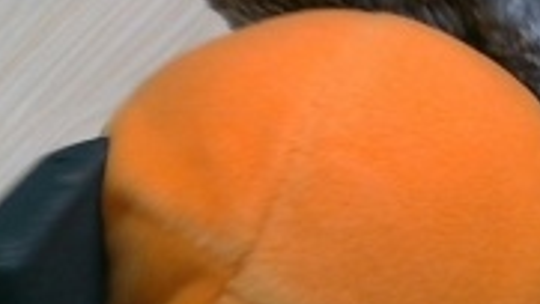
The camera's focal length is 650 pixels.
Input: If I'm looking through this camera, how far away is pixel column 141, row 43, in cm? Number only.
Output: 33.5
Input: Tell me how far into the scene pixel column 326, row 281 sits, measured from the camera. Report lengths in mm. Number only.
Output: 70
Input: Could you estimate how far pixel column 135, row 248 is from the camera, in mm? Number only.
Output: 79
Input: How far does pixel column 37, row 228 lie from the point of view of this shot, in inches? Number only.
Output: 2.7
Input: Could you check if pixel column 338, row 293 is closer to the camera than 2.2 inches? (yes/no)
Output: No
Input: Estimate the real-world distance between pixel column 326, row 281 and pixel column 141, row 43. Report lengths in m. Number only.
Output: 0.283
